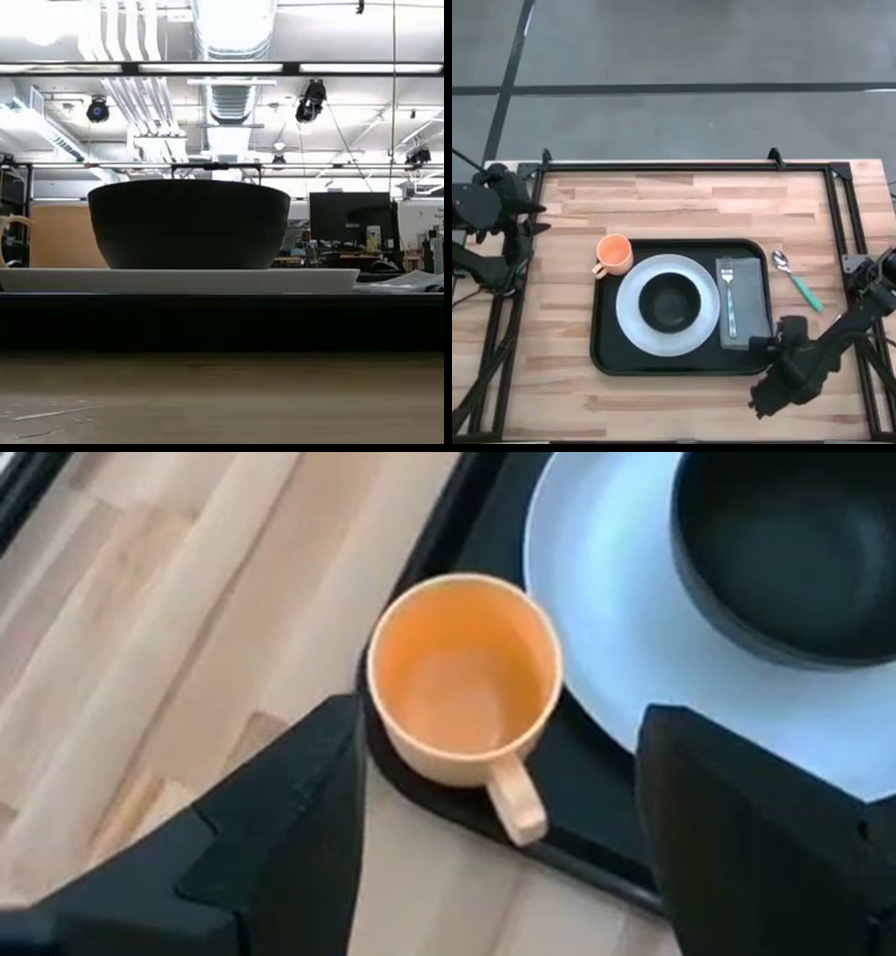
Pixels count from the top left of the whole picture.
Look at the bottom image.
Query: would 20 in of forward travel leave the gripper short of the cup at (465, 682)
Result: Nope.
